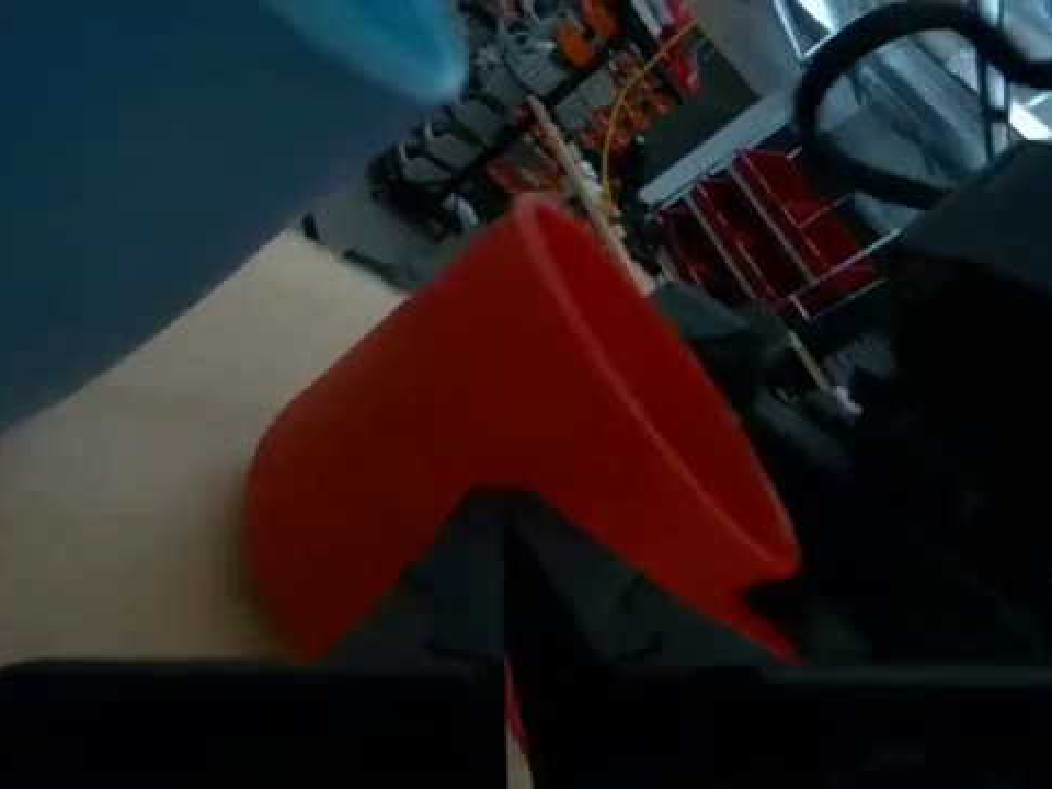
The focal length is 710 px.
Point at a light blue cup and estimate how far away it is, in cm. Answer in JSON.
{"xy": [23, 165], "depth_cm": 7.5}
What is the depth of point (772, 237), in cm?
405.2
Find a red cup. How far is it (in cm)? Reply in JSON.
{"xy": [524, 384], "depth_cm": 11.5}
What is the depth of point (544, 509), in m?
0.10
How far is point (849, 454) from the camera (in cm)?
15.6
